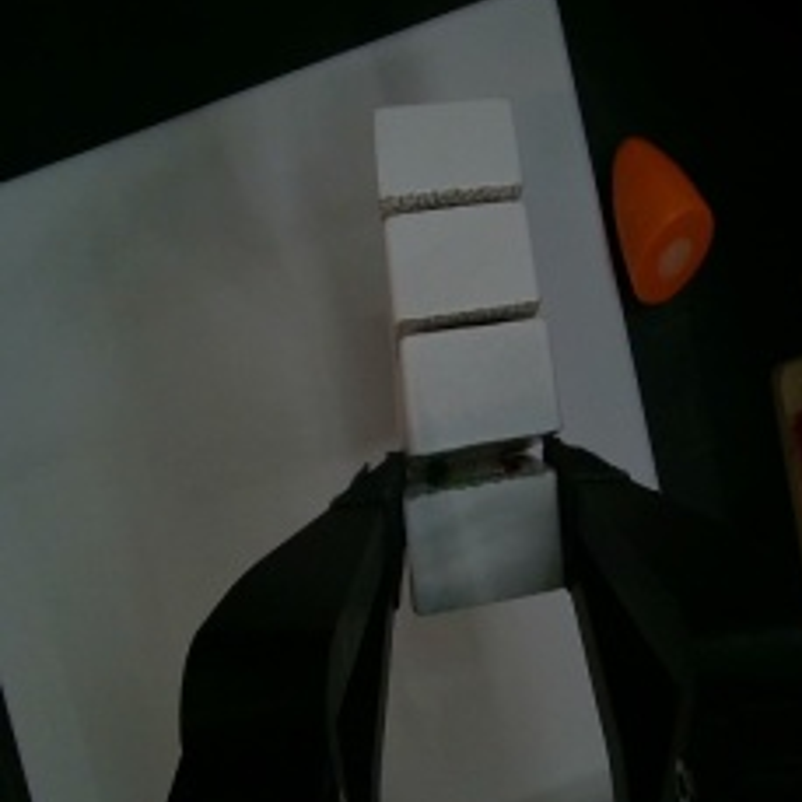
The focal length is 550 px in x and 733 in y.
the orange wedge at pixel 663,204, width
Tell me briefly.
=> Roughly 3.0 cm.
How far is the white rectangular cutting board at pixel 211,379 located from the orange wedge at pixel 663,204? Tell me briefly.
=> ~15.7 cm
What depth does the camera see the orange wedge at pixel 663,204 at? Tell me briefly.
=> About 18.1 cm from the camera.
